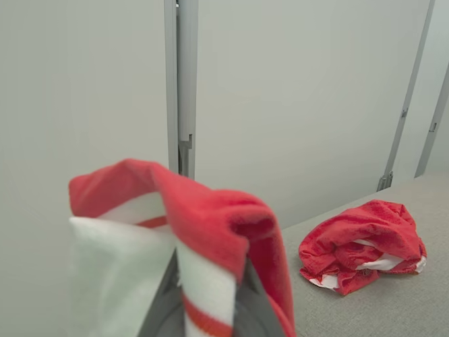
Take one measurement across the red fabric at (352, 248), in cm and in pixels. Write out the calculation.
Actual size ~ 16.3 cm
Edge pixels: (302, 264), (415, 230)
Size in the image = sqrt((415 - 302)**2 + (264 - 230)**2) = 118 px
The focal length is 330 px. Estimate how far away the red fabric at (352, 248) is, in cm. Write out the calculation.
Distance = focal length * actual size / size in the image = 330 * 16.3 / 118 = 45.6 cm
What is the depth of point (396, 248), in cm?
43.8
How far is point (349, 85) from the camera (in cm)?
104.1
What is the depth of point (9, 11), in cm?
47.0
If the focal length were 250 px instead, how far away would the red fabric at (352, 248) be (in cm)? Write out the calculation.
Distance = focal length * actual size / size in the image = 250 * 16.3 / 118 = 34.5 cm
